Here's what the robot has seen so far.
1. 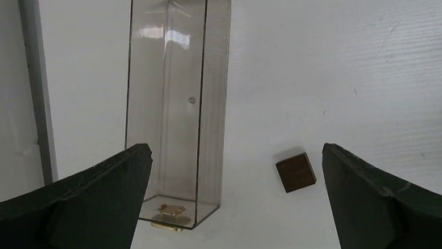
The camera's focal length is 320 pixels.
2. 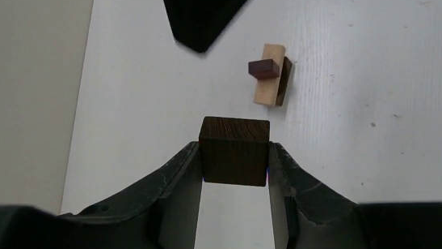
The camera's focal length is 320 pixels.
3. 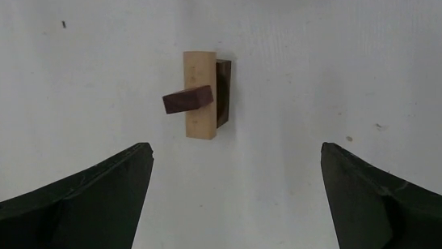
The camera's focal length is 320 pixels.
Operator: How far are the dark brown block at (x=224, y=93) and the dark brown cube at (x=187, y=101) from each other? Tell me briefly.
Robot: Around 62 mm.
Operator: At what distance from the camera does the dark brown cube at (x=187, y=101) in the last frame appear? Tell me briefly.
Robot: Close to 239 mm.
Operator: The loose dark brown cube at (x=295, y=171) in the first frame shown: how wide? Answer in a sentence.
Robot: I'd estimate 30 mm.
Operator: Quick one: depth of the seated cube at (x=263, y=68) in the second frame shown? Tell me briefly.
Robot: Roughly 359 mm from the viewpoint.
